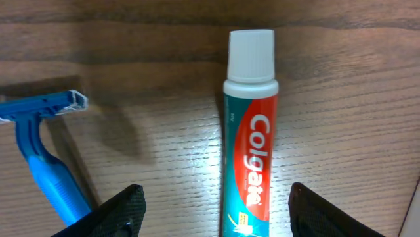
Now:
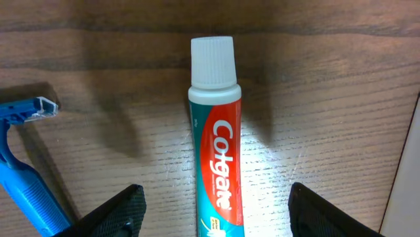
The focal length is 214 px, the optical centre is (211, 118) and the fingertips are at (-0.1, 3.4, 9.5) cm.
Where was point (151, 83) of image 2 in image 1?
[183, 76]
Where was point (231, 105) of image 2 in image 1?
[269, 99]
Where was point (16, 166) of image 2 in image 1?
[48, 159]
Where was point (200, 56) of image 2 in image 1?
[239, 49]
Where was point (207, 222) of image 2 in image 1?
[234, 218]
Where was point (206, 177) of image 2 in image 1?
[239, 172]
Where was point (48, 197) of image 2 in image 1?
[77, 192]
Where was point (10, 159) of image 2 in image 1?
[42, 152]
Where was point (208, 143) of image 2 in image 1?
[243, 137]
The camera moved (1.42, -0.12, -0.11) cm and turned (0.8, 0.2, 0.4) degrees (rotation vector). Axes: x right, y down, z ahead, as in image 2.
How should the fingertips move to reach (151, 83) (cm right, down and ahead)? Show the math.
Match in image 1: (183, 76)
Lens distortion: small
Corrected for the turn = (183, 76) rotated by (-0.8, -0.2, -0.4) degrees = (182, 79)
Parallax in x = 182 − 151 = 31 px
Pixels from centre = 182 − 211 = -29 px
Depth = (focal length × move right − pixels from centre × move ahead) / parallax = (214 × 1.42 − (-29) × (-0.11)) / 31 = (303.88 − 3.19) / 31 = 300.69 / 31 = 9.7 cm
Right of the camera = (x − centre x) × depth / focal length = (151 − 211) × 9.7 / 214 = -2.7 cm
Down from the camera = (y − centre y) × depth / focal length = (83 − 118) × 9.7 / 214 = -1.6 cm
From the fingertips = (right, down, depth) − fingertips = (-2.7, -1.6, 9.7) − (-0.1, 3.4, 9.5) = (-2.6, -5.0, 0.2) cm
If I closed now, would that point be between the fingertips? no
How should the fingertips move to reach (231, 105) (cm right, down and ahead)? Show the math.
Match in image 1: (269, 99)
Lens distortion: small
Corrected for the turn = (269, 99) rotated by (-0.8, -0.2, -0.4) degrees = (268, 102)
Parallax in x = 268 − 231 = 37 px
Pixels from centre = 268 − 211 = 57 px
Depth = (focal length × move right − pixels from centre × move ahead) / parallax = (214 × 1.42 − 57 × (-0.11)) / 37 = (303.88 − (-6.27)) / 37 = 310.15 / 37 = 8.4 cm
Right of the camera = (x − centre x) × depth / focal length = (231 − 211) × 8.4 / 214 = 0.8 cm
Down from the camera = (y − centre y) × depth / focal length = (105 − 118) × 8.4 / 214 = -0.5 cm
From the fingertips = (right, down, depth) − fingertips = (0.8, -0.5, 8.4) − (-0.1, 3.4, 9.5) = (0.9, -3.9, -1.1) cm
If I closed now, would that point be between the fingertips? no
